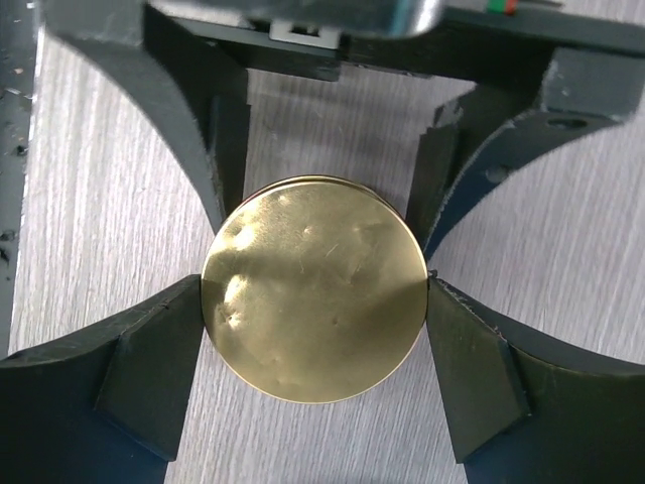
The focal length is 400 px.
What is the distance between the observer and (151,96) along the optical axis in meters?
0.11

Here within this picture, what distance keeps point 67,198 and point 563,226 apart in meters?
0.26

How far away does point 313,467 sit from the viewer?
0.731 feet

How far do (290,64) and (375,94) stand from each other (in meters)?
0.07

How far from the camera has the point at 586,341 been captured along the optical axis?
0.702 ft

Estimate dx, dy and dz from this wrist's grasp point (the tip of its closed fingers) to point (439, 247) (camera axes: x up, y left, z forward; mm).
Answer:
(15, -63, 56)

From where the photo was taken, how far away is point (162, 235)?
0.668 feet

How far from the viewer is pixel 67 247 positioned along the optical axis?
0.670ft

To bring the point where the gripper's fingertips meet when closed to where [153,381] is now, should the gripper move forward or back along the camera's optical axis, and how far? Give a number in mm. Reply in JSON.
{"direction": "back", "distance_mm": 49}

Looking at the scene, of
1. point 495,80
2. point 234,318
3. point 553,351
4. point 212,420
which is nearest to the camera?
point 553,351

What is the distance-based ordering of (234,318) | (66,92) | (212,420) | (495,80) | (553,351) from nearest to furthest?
1. (553,351)
2. (495,80)
3. (234,318)
4. (66,92)
5. (212,420)

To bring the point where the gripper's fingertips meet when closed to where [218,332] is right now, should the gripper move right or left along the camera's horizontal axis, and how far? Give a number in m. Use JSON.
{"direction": "left", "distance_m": 0.035}

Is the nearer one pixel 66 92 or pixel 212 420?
pixel 66 92

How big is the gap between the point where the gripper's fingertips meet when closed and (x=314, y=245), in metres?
0.02

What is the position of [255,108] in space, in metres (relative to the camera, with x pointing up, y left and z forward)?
(0.066, 0.034, 0.195)

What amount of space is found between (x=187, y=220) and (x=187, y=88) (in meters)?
0.11

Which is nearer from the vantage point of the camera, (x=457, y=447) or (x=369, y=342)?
(x=457, y=447)

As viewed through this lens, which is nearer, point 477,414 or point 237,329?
point 477,414

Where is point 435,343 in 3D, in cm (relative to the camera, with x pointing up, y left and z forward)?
(-3.6, -3.9, 13.8)

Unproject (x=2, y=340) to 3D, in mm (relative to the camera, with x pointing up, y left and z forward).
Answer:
(-53, 174, 211)

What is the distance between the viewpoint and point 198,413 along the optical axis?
218 mm

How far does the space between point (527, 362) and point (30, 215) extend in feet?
0.76

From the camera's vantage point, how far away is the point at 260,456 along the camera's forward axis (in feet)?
0.73

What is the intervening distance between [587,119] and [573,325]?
0.17 m

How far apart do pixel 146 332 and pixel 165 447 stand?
1.45 inches

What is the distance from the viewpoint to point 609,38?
0.245ft

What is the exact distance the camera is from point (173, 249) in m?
0.20
